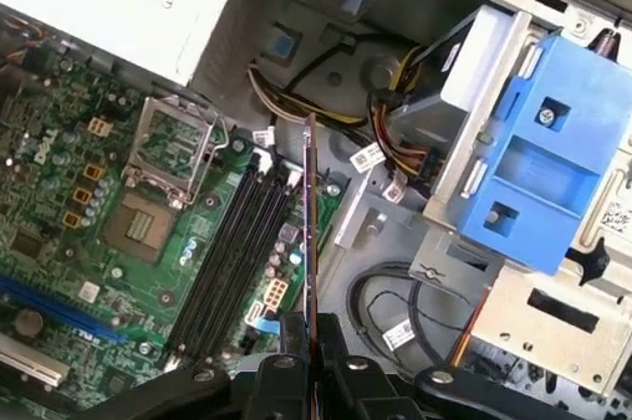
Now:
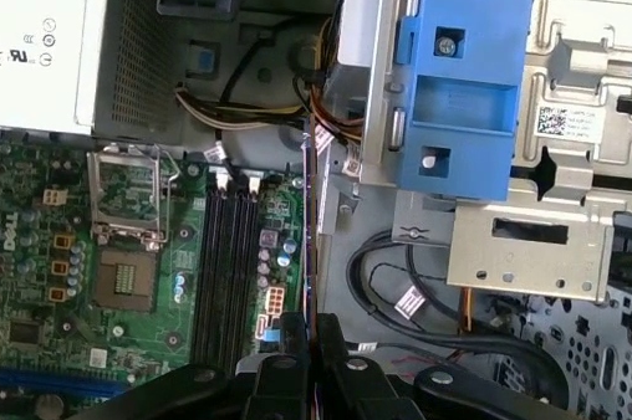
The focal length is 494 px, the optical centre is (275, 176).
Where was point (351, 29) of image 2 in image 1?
[462, 70]
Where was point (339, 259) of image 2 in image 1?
[344, 273]
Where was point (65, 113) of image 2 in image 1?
[168, 59]
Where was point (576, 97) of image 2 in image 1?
out of view
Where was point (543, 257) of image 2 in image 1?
[566, 339]
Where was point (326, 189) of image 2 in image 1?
[357, 204]
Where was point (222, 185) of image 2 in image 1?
[263, 169]
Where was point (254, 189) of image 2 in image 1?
[291, 183]
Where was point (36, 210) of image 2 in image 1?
[77, 134]
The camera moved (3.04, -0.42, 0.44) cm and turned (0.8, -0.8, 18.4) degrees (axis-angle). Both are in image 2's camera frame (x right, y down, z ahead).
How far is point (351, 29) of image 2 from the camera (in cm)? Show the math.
In image 1: (462, 70)
Lens distortion: small
Without the rotation = (462, 70) rotated by (-0.8, 0.8, -18.4) degrees = (427, 22)
Disparity in x = 427 - 351 = 76 px
Pixels from centre = 427 - 275 = 152 px
Depth = (focal length * move right - pixels from centre * move ahead) / disparity = (494 * 3.04 - 152 * 0.44) / 76 = (1501.76 - 66.88) / 76 = 1434.88 / 76 = 18.9 cm
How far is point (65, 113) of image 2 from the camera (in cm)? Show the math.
In image 1: (168, 59)
Lens distortion: small
Without the rotation = (168, 59) rotated by (-0.8, 0.8, -18.4) degrees = (145, 105)
Disparity in x = 145 - 65 = 80 px
Pixels from centre = 145 - 275 = -130 px
Depth = (focal length * move right - pixels from centre * move ahead) / disparity = (494 * 3.04 - (-130) * 0.44) / 80 = (1501.76 - (-57.2)) / 80 = 1558.96 / 80 = 19.5 cm
